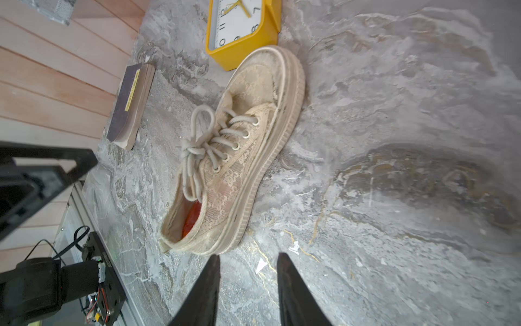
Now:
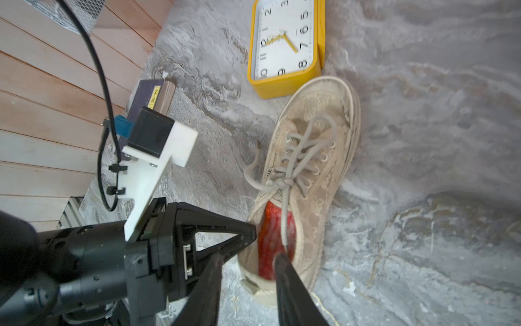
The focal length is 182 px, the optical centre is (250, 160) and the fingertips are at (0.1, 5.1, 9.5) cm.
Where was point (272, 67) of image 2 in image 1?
[229, 36]
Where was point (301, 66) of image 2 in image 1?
[254, 30]
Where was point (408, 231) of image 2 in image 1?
[349, 188]
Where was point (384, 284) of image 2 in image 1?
[324, 241]
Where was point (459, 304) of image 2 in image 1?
[391, 257]
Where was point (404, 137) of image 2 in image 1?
[350, 94]
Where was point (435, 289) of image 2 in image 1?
[370, 244]
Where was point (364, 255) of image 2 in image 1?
[308, 215]
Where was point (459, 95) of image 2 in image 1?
[406, 42]
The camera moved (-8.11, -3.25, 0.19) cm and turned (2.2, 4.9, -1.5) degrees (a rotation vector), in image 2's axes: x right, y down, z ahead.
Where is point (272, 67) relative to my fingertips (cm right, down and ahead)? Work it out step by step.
Same point in image 1: (229, 36)
Lens distortion: small
Without the rotation = (229, 36) rotated by (-2.2, -4.9, 1.5) degrees = (217, 44)
Parallax in x = 217 − 272 = -55 px
Pixels from centre = 217 − 250 = -33 px
Depth = (focal length × move right − pixels from centre × move ahead) / parallax = (182 × (-8.11) − (-33) × 0.19) / (-55) = (-1476.02 − (-6.27)) / (-55) = -1469.75 / (-55) = 26.7 cm
Right of the camera ≈ 3.4 cm
Down from the camera ≈ -12.7 cm
From the fingertips = (right, down, depth) − fingertips = (3.4, -12.7, 26.7) − (0.1, 5.1, 9.5) = (3.3, -17.8, 17.2) cm
Would the fingertips close on that exact spot? no
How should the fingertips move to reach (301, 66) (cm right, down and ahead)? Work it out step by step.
Same point in image 1: (254, 30)
Lens distortion: small
Without the rotation = (254, 30) rotated by (-2.2, -4.9, 1.5) degrees = (242, 40)
Parallax in x = 242 − 301 = -59 px
Pixels from centre = 242 − 250 = -8 px
Depth = (focal length × move right − pixels from centre × move ahead) / parallax = (182 × (-8.11) − (-8) × 0.19) / (-59) = (-1476.02 − (-1.52)) / (-59) = -1474.5 / (-59) = 25.0 cm
Right of the camera ≈ 7.2 cm
Down from the camera ≈ -12.2 cm
From the fingertips = (right, down, depth) − fingertips = (7.2, -12.2, 25.0) − (0.1, 5.1, 9.5) = (7.1, -17.3, 15.5) cm
Would the fingertips close on that exact spot? no
